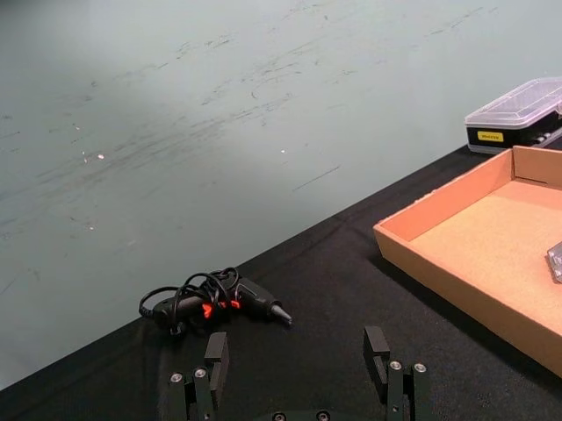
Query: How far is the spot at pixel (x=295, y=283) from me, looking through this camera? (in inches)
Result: 15.0 inches
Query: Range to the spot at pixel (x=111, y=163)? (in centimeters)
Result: 63.1 centimeters
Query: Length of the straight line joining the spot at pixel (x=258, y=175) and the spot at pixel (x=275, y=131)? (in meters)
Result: 0.098 meters
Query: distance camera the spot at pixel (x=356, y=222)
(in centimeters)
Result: 44.4 centimeters
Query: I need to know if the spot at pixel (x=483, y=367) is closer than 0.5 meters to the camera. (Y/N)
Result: Y
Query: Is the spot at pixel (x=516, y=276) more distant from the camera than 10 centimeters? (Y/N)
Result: Y
